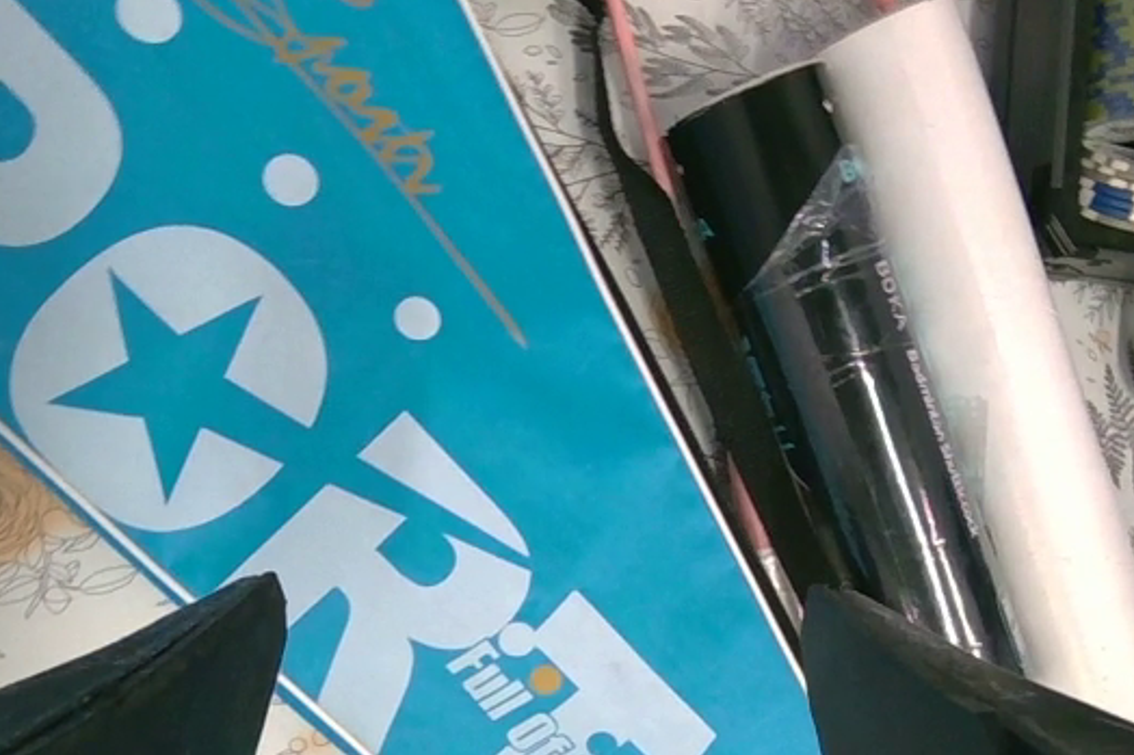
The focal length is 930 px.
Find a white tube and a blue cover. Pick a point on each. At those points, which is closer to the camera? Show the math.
White tube: pixel (901, 76), depth ≈ 34.8 cm
Blue cover: pixel (161, 184), depth ≈ 30.7 cm
Depths: 30.7 < 34.8
Answer: blue cover
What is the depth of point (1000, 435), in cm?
37.4
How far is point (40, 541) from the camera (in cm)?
33.0
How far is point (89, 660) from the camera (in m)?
0.108
